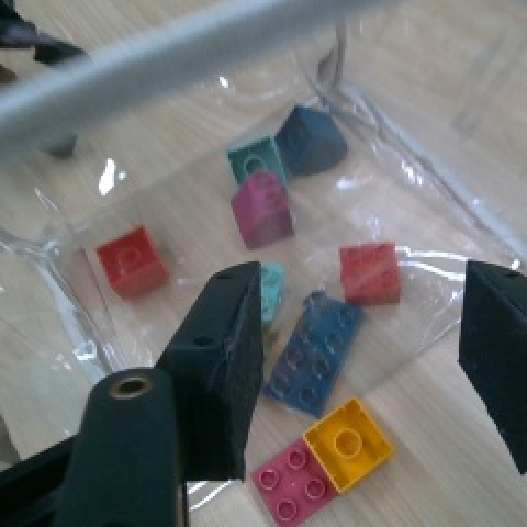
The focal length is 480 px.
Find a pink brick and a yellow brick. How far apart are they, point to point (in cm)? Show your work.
Pink brick: at (293, 481), depth ~ 22.7 cm
Yellow brick: at (348, 440), depth ~ 22.7 cm
Offset across the image ~ 3.3 cm
Depth offset = 22.7 - 22.7 = 0.0 cm
Straight-line distance = sqrt(offset across the image**2 + depth offset**2) = sqrt(3.3**2 + 0.0**2) = 3.3 cm
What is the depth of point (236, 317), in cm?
8.2
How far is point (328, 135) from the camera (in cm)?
30.4
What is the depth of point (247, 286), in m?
0.094
